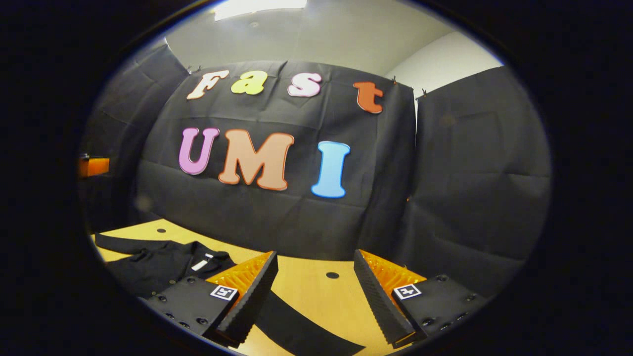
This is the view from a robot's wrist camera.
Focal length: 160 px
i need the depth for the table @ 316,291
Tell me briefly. 46.8 cm or so.
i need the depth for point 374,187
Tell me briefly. 78.9 cm or so.
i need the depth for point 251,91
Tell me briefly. 74.9 cm or so.
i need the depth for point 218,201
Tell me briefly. 72.9 cm or so.
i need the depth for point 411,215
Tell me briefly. 77.5 cm or so.
